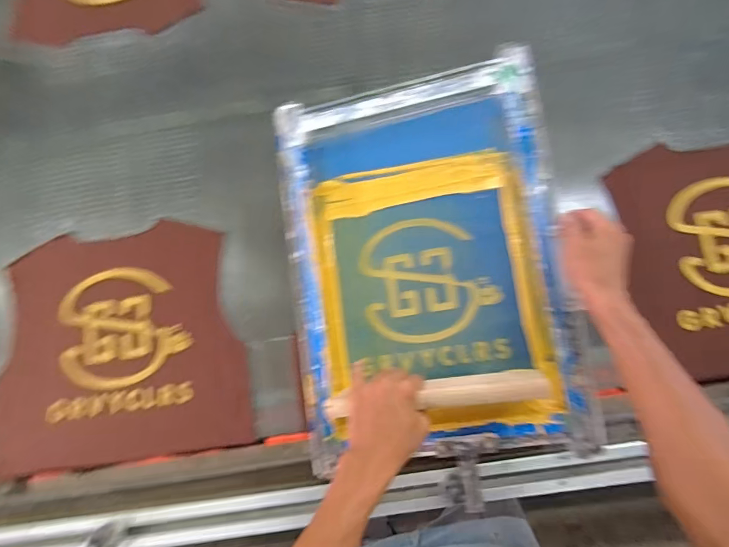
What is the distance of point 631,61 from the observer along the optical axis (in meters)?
0.61

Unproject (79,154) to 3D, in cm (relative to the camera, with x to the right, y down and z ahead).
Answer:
(-45.0, -19.0, 70.1)

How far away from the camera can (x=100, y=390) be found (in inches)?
26.45

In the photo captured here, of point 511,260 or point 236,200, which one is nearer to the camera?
point 511,260

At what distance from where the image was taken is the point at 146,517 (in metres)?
0.61

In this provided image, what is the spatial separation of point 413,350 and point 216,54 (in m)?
0.60

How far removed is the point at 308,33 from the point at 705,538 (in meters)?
0.82

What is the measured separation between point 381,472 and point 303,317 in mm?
269

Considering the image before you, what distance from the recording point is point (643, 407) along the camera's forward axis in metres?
0.38

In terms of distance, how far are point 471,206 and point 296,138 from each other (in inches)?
11.37

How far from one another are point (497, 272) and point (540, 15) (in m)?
0.44

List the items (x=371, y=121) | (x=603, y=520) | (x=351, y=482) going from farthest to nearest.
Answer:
(x=603, y=520) → (x=371, y=121) → (x=351, y=482)

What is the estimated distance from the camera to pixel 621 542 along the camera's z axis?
3.620ft

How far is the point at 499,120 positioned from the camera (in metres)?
0.57

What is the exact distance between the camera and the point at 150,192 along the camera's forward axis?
2.314 feet

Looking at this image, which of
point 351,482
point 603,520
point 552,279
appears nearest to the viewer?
point 351,482

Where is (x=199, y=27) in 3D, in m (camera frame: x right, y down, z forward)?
(-0.280, -0.424, 0.737)

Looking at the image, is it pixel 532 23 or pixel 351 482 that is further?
pixel 532 23

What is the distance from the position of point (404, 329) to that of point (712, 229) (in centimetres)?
47.9

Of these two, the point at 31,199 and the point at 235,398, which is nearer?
the point at 235,398

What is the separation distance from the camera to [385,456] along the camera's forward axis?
0.42 m

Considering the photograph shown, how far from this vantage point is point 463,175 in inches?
23.24

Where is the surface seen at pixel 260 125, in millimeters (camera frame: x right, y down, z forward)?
(-166, -240, 685)
